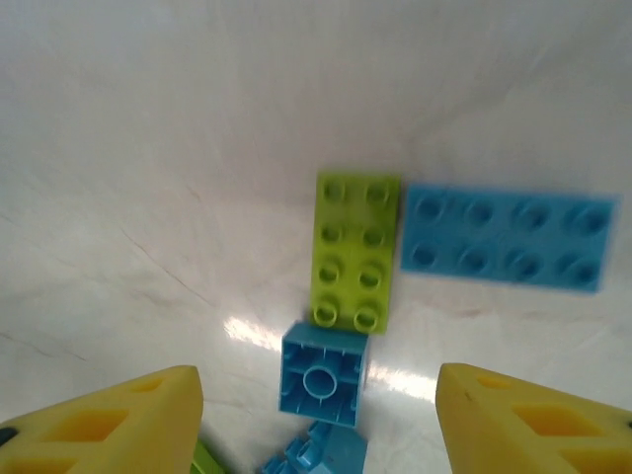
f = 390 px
Looking at this photo, what's the depth of the lime brick at (x=358, y=249)? A rough figure will do. That's 6 inches.
In this picture, the lime brick at (x=358, y=249) is left of the gripper or right? Looks like right.
